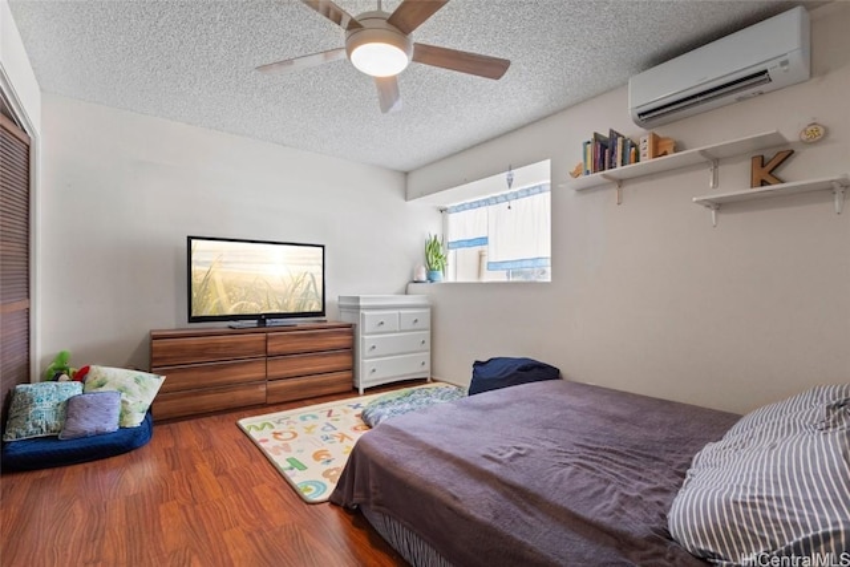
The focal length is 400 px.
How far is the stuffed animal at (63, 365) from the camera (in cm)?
281.3
